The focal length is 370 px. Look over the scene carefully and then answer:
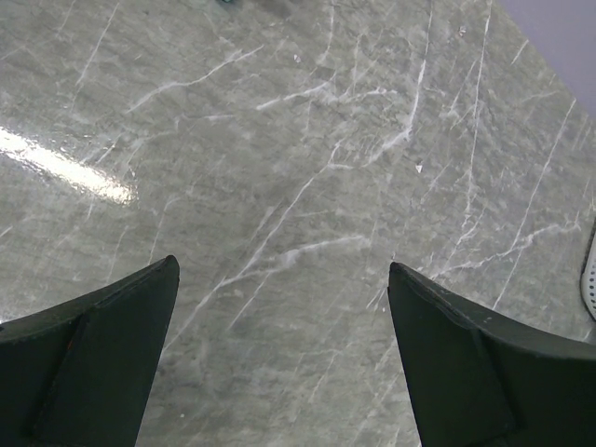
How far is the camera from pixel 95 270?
0.247 metres

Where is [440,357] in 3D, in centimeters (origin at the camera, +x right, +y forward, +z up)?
(3.8, 9.4, -3.4)

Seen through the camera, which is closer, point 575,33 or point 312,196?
point 312,196

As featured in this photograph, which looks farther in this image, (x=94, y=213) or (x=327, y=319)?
(x=327, y=319)

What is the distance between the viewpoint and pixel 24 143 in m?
0.230

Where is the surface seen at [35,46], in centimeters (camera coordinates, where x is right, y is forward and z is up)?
(-16.9, 23.4, 11.7)

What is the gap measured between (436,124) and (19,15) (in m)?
0.388

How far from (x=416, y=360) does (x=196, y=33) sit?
0.285 meters

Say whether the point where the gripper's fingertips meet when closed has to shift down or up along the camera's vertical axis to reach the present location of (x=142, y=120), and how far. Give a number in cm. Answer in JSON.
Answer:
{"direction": "up", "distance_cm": 9.4}

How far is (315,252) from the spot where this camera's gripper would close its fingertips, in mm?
185

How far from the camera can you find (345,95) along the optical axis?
356mm

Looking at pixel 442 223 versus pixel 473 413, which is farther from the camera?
pixel 442 223

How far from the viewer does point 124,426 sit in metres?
0.105

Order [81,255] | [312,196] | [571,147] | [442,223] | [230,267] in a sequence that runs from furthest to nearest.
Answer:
[571,147]
[442,223]
[312,196]
[230,267]
[81,255]

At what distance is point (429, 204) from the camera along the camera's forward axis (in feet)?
1.343

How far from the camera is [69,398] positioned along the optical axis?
0.263ft

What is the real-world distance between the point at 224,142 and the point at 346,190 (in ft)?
0.413

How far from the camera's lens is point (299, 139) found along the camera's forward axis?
12.96 inches

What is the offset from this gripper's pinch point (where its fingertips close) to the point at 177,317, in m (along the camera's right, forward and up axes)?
(-0.083, 0.123, -0.051)

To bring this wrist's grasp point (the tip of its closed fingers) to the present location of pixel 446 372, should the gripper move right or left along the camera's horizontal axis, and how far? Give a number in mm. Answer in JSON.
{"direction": "right", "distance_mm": 44}

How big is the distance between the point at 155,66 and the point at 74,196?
4.40 inches

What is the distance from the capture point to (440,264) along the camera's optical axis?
414mm

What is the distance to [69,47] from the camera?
24.4 cm

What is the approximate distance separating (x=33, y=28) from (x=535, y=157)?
1.937 feet

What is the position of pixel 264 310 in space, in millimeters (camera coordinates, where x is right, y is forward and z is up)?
(-27, 307, -71)

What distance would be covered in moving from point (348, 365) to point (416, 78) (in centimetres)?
31.6

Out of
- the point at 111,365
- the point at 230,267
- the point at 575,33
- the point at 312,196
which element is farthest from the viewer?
the point at 575,33
